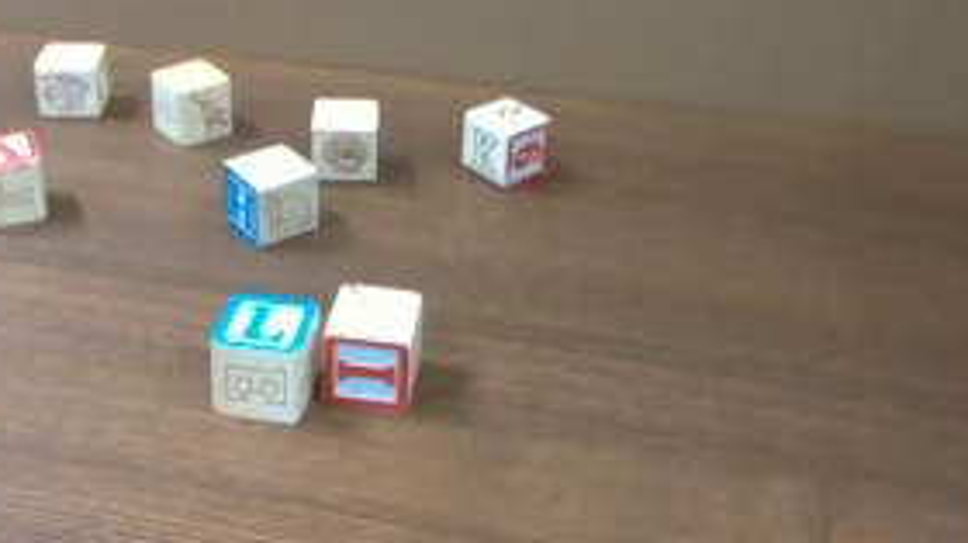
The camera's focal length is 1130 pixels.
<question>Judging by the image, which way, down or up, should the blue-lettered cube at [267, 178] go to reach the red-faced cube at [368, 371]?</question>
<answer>Down.</answer>
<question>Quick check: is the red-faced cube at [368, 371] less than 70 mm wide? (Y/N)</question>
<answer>Y.</answer>
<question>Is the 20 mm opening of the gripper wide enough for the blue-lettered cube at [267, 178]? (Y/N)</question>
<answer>N.</answer>
